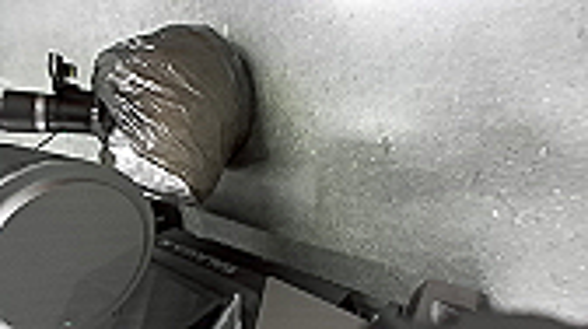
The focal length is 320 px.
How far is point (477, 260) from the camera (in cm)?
37.6
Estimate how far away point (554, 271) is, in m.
0.336
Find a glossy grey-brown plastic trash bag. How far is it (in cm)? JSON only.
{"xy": [187, 96], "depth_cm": 42.5}
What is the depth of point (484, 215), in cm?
36.8
